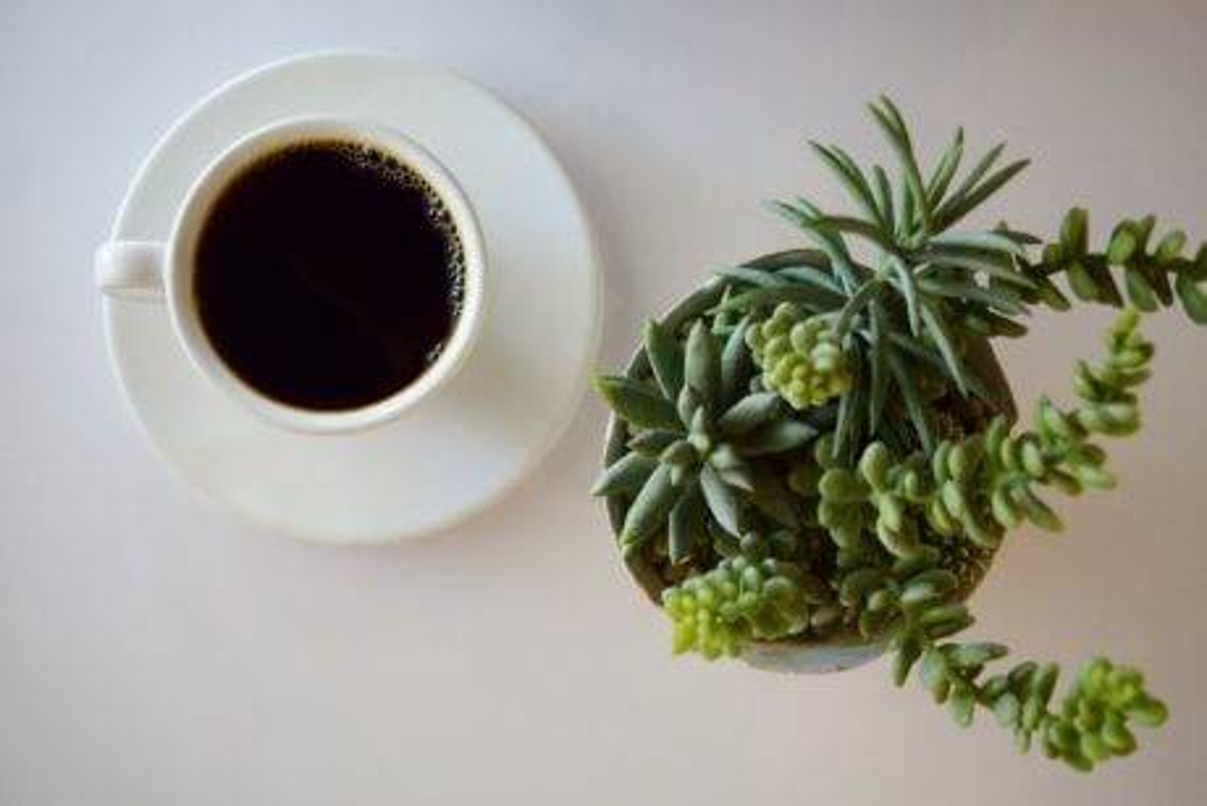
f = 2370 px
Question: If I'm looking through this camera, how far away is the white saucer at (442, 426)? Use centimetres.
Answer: 72.7cm.

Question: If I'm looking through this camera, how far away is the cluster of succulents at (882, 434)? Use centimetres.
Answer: 63.8cm.

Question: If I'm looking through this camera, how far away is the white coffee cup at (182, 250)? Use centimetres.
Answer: 68.5cm.

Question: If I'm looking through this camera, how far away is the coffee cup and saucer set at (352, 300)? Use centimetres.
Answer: 71.7cm.

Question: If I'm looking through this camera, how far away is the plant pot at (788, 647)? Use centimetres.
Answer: 66.4cm.

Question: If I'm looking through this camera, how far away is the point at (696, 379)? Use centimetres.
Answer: 63.1cm.

